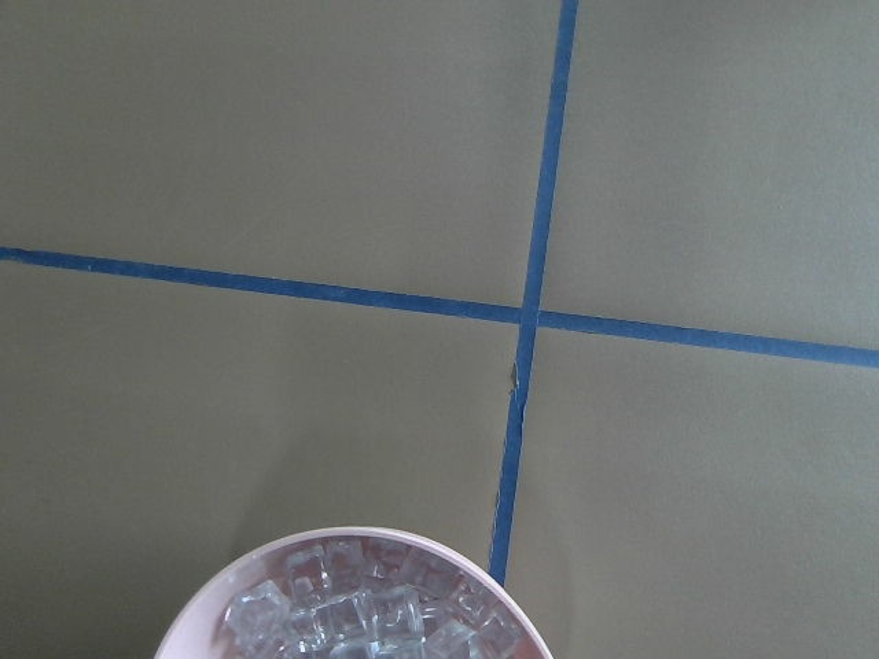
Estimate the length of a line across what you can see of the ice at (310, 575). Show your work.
True size: about 2.0 cm
Endpoints: (288, 580), (326, 573)
Size in the image = sqrt((326 - 288)^2 + (580 - 573)^2) = 39 px
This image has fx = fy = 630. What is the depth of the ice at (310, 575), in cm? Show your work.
Depth = focal length * true size / size in the image = 630 * 2.0 / 39 = 32.3 cm
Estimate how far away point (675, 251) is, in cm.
38.5
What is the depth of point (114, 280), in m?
0.418
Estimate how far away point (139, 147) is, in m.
0.426
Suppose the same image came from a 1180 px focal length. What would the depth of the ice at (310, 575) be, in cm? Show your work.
Depth = focal length * true size / size in the image = 1180 * 2.0 / 39 = 60.5 cm
